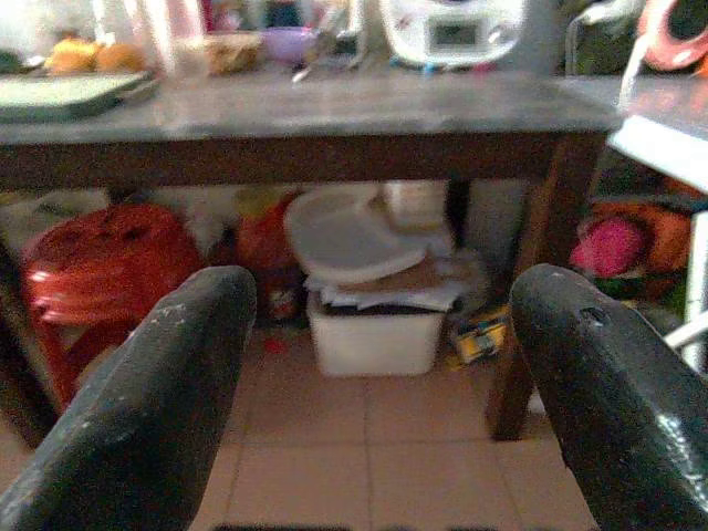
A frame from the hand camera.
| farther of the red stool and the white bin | The white bin. |
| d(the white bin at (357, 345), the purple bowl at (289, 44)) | 67.3 cm. |
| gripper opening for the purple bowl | 7.2 cm. |
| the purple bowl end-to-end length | 10.2 cm. |
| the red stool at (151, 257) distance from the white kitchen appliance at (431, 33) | 67.5 cm. |
